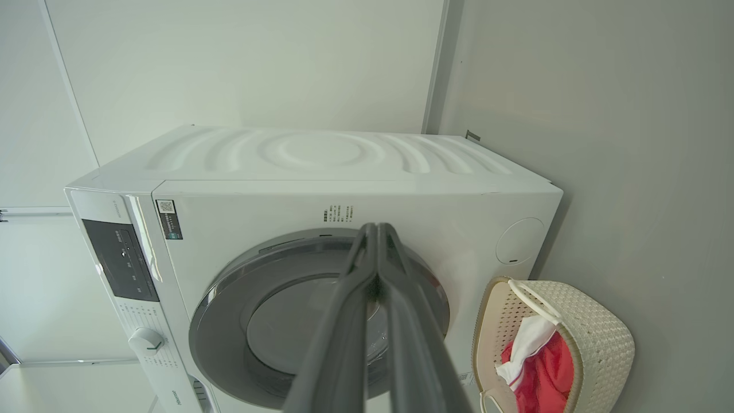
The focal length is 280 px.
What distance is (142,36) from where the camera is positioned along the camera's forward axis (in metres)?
0.656

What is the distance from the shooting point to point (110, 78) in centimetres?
67.6

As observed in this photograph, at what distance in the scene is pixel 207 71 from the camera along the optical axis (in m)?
0.703

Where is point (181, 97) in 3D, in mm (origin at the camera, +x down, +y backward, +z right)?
(-271, -712, -466)

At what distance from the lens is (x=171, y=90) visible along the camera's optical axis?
70.6 centimetres

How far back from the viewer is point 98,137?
2.387 ft

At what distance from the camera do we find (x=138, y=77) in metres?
0.685

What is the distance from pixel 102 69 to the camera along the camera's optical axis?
66.9 centimetres

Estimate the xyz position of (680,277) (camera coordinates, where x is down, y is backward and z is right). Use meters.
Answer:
(0.077, -0.278, 0.330)

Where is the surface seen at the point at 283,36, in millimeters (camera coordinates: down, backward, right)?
(-418, -699, -202)

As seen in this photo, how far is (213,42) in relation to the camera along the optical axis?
684 millimetres

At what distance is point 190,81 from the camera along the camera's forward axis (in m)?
0.705
